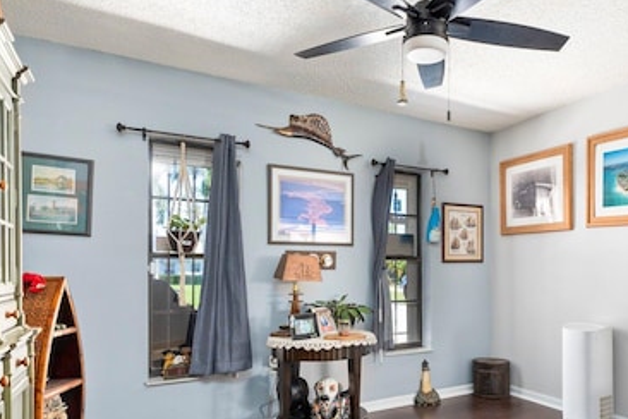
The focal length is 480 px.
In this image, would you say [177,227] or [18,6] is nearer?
[18,6]

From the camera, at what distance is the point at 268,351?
3710 mm

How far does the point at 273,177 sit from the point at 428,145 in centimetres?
158

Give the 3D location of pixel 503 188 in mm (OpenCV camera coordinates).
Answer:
(1907, -218, 4583)

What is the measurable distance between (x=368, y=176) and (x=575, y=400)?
2.51 meters

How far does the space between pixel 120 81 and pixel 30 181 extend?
856 millimetres

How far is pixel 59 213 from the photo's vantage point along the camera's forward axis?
11.0 feet

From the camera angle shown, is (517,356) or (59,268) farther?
(517,356)

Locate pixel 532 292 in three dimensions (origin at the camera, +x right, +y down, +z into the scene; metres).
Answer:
(2.05, 0.77, 4.14)

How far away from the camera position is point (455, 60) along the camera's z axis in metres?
3.31

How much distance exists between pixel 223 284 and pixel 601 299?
2.95 metres

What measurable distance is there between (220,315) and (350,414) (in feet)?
3.83

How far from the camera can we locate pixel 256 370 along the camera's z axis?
3.67m

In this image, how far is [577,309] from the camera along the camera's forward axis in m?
3.68

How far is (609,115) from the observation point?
3.57 m

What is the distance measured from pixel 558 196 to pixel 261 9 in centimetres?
280

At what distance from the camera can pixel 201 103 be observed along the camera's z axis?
3785mm

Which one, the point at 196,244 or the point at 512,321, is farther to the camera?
the point at 512,321

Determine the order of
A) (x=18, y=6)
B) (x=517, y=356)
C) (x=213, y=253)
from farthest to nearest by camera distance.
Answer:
1. (x=517, y=356)
2. (x=213, y=253)
3. (x=18, y=6)

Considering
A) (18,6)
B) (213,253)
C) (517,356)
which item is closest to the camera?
(18,6)

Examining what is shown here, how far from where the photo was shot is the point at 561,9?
2.58m

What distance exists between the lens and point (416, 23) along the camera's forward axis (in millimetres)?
2082

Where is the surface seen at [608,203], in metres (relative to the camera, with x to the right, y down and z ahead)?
(2.34, -0.06, 3.48)
